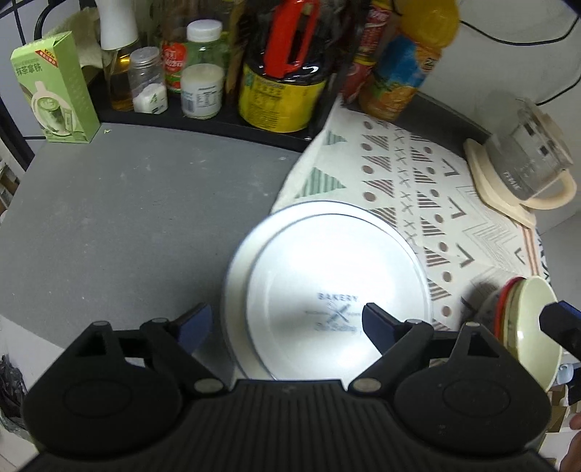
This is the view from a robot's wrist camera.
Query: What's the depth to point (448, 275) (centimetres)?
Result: Depth: 31.9 cm.
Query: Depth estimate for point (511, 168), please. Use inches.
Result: Approximately 13.5 in.
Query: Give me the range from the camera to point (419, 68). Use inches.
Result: Maybe 11.8 in.
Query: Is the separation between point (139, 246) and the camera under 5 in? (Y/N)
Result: N
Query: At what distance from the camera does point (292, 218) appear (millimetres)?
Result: 248 mm from the camera.
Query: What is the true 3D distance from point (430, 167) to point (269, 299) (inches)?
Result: Somewhere around 13.9 in.
